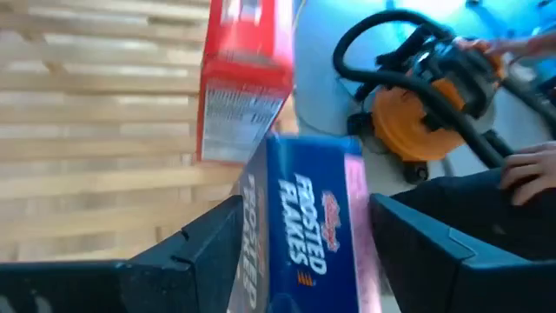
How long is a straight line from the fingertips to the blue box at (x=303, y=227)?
2.1 centimeters
